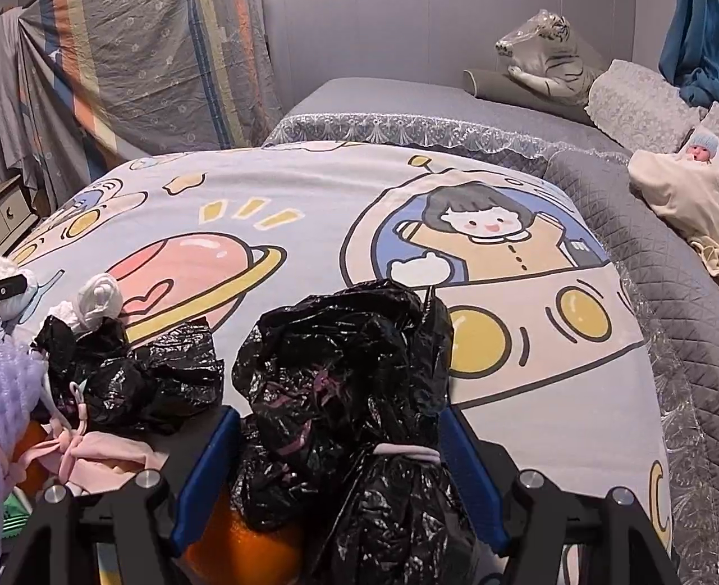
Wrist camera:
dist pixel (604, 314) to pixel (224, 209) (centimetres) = 32.2
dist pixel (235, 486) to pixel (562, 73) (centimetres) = 209.4
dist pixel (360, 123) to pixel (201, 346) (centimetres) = 102.7
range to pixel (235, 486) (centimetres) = 8.9
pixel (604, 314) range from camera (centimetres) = 19.1
